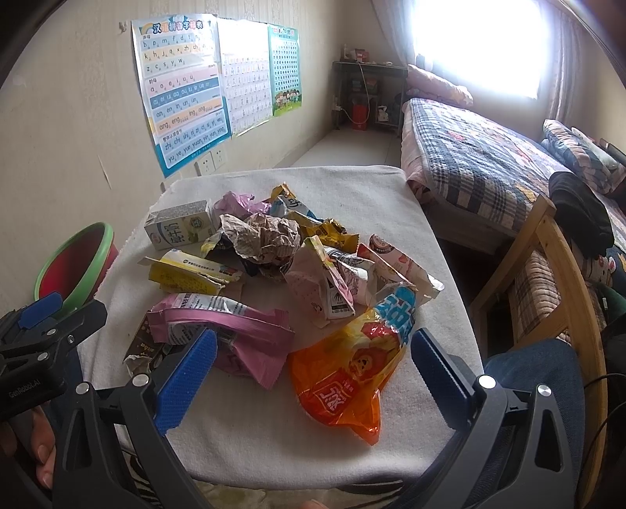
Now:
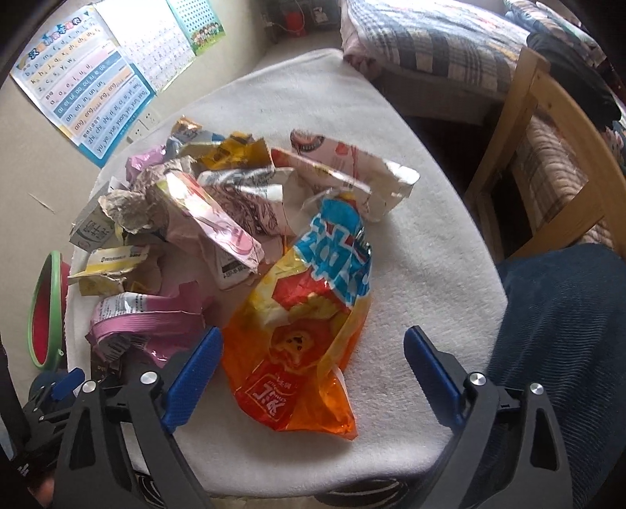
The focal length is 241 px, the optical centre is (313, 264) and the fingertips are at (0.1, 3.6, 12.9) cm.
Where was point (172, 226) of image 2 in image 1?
[294, 268]
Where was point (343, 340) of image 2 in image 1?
[391, 367]
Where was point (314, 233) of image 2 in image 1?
[387, 303]
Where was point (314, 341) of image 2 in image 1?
[373, 365]
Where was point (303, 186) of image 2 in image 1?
[374, 275]
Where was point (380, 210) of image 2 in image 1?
[417, 302]
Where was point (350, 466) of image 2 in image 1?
[368, 464]
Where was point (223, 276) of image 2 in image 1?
[332, 311]
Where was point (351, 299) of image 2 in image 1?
[402, 343]
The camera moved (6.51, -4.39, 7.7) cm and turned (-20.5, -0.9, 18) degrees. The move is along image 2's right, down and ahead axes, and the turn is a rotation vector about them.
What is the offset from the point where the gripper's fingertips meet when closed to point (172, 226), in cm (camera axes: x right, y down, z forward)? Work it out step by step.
Match in image 1: (294, 268)
Lens distortion: too large to triangulate
Depth: about 13.3 cm
Right of the camera: about -9.0 cm
Down from the camera: about -2.4 cm
From the fingertips = (right, down, depth) - fingertips = (-9.0, -2.4, 13.3) - (0.1, 3.6, 12.9) = (-9.1, -6.0, 0.4) cm
Would closing now pinch that exact spot? no
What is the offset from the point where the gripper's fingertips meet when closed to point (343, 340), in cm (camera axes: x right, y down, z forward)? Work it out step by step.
Match in image 1: (391, 367)
Lens distortion: too large to triangulate
Depth: about 11.6 cm
Right of the camera: about 1.5 cm
Down from the camera: about 3.8 cm
From the fingertips = (right, down, depth) - fingertips = (1.5, 3.8, 11.6) - (0.1, 3.6, 12.9) = (1.4, 0.2, -1.3) cm
Would closing now pinch that exact spot? yes
